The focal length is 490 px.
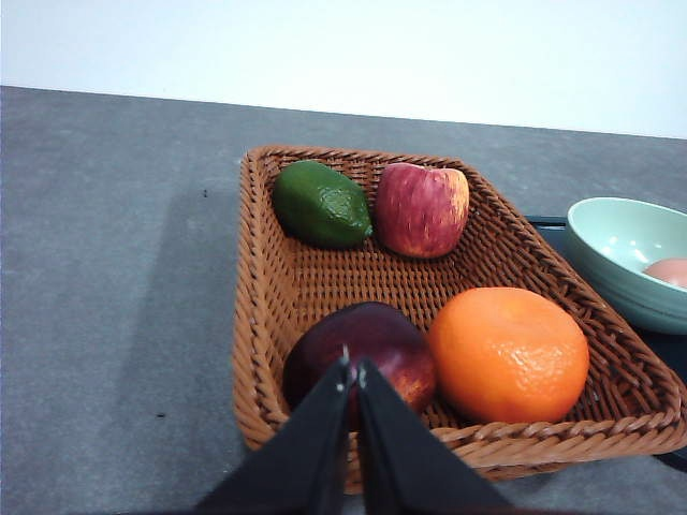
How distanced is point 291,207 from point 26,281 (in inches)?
6.98

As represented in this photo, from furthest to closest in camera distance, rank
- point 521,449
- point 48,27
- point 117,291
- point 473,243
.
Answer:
point 48,27, point 473,243, point 117,291, point 521,449

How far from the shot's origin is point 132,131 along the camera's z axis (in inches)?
21.70

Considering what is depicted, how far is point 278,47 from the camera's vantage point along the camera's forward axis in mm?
650

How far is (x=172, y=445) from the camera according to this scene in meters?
0.232

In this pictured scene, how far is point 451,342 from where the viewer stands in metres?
0.232

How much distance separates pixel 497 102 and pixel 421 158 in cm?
39.4

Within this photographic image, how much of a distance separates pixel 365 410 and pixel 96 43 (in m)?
0.671

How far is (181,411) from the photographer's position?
24.9 cm

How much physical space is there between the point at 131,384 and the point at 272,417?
0.124 metres

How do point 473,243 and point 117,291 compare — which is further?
point 473,243

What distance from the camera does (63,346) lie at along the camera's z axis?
0.274 meters

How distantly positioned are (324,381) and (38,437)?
18.9cm

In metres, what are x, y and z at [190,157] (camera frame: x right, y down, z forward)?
(-0.175, -0.105, 0.514)

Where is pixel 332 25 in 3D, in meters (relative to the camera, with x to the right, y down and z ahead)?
(-0.033, -0.306, 0.647)

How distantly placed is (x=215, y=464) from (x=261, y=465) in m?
0.169

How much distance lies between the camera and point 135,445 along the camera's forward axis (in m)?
0.229

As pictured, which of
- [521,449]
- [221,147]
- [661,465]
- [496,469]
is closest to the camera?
[521,449]

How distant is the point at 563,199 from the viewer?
55.6 cm

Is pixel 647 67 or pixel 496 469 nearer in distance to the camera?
pixel 496 469

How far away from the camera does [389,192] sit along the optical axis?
0.349 metres

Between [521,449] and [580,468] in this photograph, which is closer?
[521,449]

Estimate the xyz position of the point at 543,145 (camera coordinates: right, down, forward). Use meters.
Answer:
(0.273, -0.163, 0.718)
